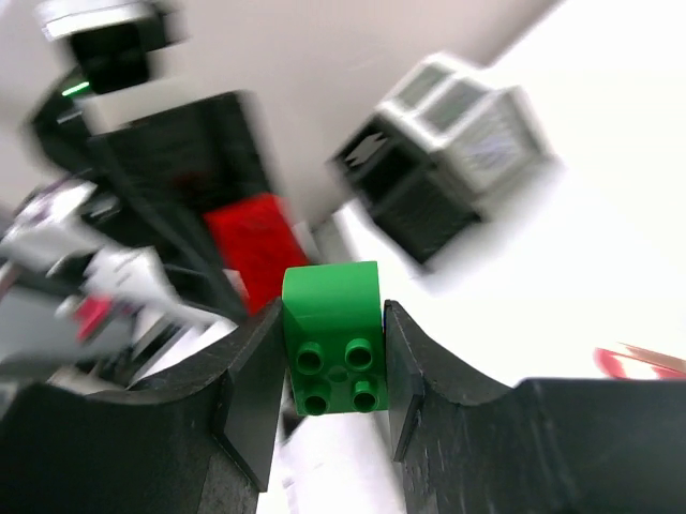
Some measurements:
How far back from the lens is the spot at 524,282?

45.8 centimetres

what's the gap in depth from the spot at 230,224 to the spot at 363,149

42.0 centimetres

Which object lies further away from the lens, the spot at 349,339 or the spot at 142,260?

The spot at 142,260

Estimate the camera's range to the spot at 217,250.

22.5 centimetres

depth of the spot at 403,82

59.9 centimetres

